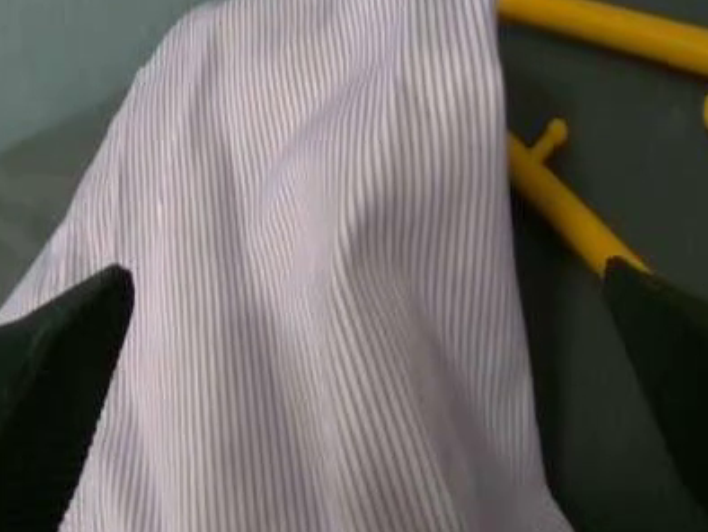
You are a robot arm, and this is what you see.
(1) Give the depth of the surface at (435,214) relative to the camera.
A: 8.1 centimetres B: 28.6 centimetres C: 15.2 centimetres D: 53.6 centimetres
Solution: C
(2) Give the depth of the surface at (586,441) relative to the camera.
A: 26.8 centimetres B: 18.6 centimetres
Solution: B
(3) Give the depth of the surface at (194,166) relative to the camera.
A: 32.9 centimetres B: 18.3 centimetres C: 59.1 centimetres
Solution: B
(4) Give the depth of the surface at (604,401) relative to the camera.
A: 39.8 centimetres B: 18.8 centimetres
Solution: B
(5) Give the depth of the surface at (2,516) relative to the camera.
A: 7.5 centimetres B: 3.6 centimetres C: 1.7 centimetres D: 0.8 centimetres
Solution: A
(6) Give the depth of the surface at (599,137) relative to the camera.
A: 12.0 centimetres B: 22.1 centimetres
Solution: B
